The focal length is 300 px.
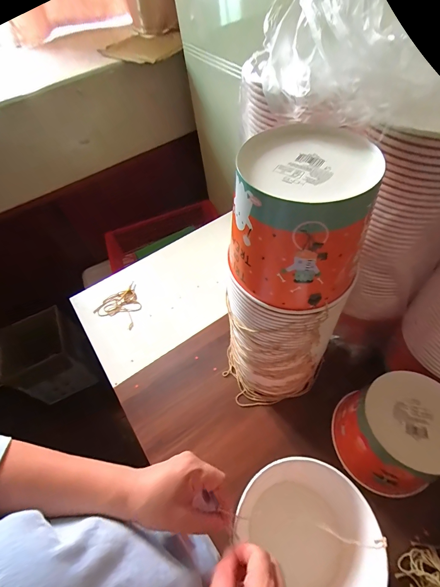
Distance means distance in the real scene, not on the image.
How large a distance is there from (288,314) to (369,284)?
170 millimetres

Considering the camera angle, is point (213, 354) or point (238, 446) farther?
point (213, 354)

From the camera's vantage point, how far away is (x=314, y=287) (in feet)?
1.006

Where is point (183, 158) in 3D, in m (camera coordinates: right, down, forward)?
(-0.141, -0.525, 1.158)

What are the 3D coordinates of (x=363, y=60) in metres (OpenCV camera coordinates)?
(0.136, -0.221, 0.282)

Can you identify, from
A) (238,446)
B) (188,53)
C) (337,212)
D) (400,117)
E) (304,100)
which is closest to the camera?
(337,212)

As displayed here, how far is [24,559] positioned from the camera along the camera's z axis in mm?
182

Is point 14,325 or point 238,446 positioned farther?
point 14,325

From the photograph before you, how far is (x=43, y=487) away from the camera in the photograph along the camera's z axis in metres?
0.308

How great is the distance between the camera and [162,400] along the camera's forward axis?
1.881 feet

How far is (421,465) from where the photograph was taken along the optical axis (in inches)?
14.60

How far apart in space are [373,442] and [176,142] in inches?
44.67

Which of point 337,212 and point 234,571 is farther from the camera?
point 234,571

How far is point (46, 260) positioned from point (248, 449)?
102.3cm

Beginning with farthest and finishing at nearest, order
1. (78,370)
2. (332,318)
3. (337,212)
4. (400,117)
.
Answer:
(78,370)
(332,318)
(400,117)
(337,212)

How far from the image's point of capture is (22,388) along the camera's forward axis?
3.734 ft

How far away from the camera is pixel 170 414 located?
0.558 meters

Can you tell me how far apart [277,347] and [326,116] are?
27.4cm

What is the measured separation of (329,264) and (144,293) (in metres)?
0.526

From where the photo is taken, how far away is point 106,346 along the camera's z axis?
2.093 ft

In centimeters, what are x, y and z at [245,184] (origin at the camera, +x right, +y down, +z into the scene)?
(2.3, -9.8, 26.6)

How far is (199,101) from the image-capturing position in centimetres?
113.9

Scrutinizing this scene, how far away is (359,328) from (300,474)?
26.3 centimetres
